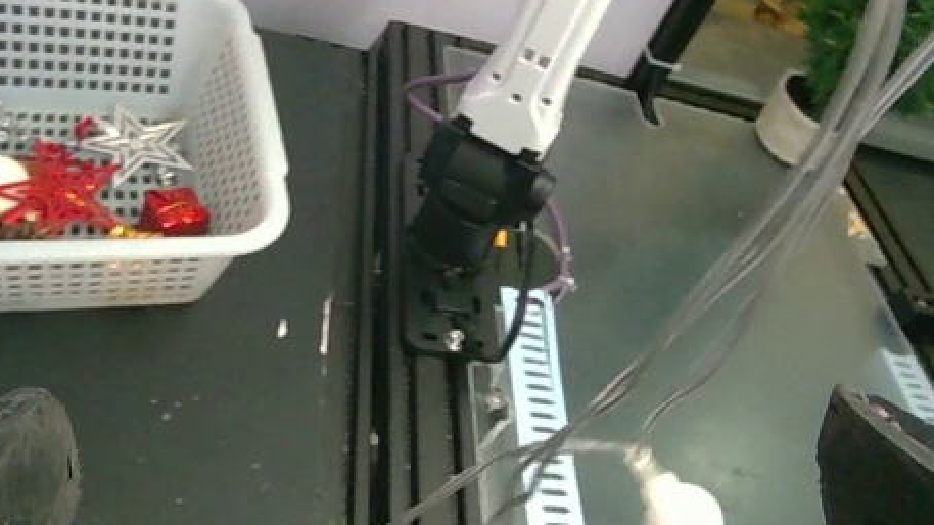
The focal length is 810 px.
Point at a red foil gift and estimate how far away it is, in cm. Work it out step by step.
Pixel: (172, 211)
Edge pixels: (144, 212), (209, 212)
Size in pixels = 209 - 144 = 65 px
Actual size ≈ 4.1 cm
Depth = focal length · actual size / size in pixels = 810 · 4.1 / 65 = 51.1 cm
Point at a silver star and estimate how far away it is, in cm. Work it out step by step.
Pixel: (137, 144)
Edge pixels: (91, 151), (179, 132)
Size in pixels = √((179 - 91)² + (151 - 132)²) = 90 px
Actual size ≈ 6.6 cm
Depth = focal length · actual size / size in pixels = 810 · 6.6 / 90 = 59.4 cm
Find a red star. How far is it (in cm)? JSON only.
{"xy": [60, 195], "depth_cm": 53.5}
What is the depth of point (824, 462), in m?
0.094
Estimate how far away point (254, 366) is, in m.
0.516
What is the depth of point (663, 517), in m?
0.509
